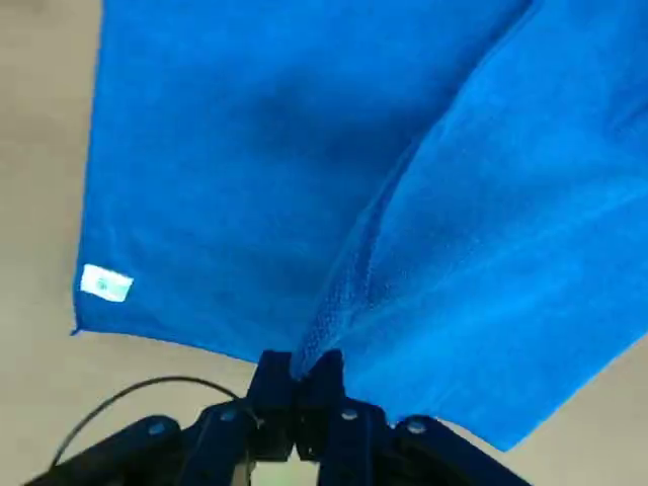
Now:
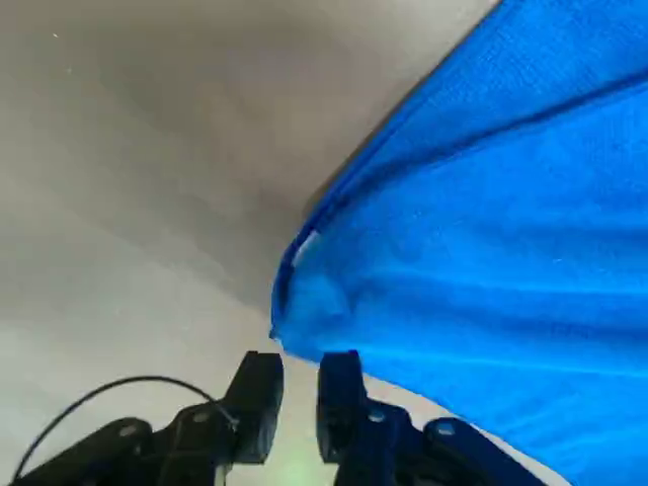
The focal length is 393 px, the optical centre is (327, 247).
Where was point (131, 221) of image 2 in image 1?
[8, 291]
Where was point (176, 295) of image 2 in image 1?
[55, 330]
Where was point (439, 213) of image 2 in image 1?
[141, 231]
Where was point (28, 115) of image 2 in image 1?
out of view
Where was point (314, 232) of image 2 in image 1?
[89, 265]
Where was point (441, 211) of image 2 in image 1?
[141, 229]
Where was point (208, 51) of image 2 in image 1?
out of view
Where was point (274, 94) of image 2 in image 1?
[30, 199]
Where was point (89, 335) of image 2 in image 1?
[27, 375]
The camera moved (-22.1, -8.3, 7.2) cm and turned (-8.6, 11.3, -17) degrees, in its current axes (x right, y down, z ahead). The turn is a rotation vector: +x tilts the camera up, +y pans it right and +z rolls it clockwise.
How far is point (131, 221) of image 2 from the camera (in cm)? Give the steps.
Match in image 1: (8, 291)
Lens distortion: small
Without the rotation = (8, 291) rotated by (8.6, -11.3, 17) degrees = (-142, 105)
Disparity in x = -142 − 131 = -273 px
Pixels from centre = -142 − 327 = -469 px
Depth = (focal length × move right − pixels from centre × move ahead) / disparity = (393 × (-22.1) − (-469) × 7.2) / (-273) = (-8685.3 − (-3376.8)) / (-273) = -5308.5 / (-273) = 19.4 cm
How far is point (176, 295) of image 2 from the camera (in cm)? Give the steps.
Match in image 1: (55, 330)
Lens distortion: small
Without the rotation = (55, 330) rotated by (8.6, -11.3, 17) degrees = (-83, 170)
Disparity in x = -83 − 176 = -259 px
Pixels from centre = -83 − 327 = -410 px
Depth = (focal length × move right − pixels from centre × move ahead) / disparity = (393 × (-22.1) − (-410) × 7.2) / (-259) = (-8685.3 − (-2952)) / (-259) = -5733.3 / (-259) = 22.1 cm
